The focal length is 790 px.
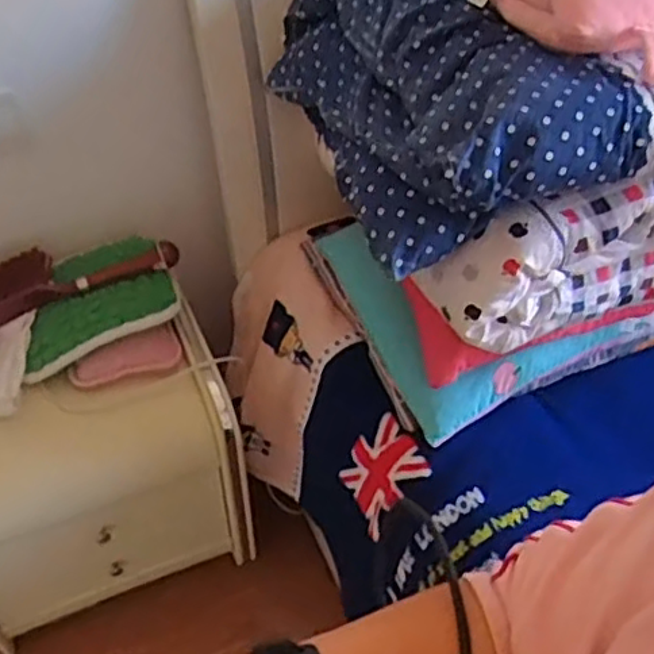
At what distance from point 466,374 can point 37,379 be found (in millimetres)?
628

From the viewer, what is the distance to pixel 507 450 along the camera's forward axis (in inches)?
40.10

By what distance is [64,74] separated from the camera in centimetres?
116.1

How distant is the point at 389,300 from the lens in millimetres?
1063

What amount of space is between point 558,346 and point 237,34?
631 millimetres

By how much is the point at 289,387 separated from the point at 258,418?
0.306 feet

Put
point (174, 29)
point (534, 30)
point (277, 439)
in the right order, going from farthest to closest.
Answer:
point (277, 439) → point (174, 29) → point (534, 30)

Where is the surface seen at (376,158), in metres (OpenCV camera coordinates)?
(0.055, -0.188, 0.876)

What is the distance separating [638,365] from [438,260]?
468 millimetres

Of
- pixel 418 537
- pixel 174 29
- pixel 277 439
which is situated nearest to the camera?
pixel 418 537

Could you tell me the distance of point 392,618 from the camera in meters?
0.393

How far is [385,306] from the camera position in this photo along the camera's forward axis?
1075 mm

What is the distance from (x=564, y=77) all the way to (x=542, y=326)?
28.4 cm

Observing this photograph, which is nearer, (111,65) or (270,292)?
(111,65)

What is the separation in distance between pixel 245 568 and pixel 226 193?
68.9cm

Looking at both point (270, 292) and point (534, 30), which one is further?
point (270, 292)

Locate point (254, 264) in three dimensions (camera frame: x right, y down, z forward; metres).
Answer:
(-0.121, -0.106, 1.327)

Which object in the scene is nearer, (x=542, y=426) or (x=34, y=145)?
(x=542, y=426)

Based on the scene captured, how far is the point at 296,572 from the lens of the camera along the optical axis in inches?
58.58

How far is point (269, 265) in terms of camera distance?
4.267 ft

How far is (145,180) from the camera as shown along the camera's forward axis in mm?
1283

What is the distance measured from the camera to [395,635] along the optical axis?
38.5 centimetres

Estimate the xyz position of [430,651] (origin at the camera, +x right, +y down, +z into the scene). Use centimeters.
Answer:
(5.0, 15.7, 37.9)
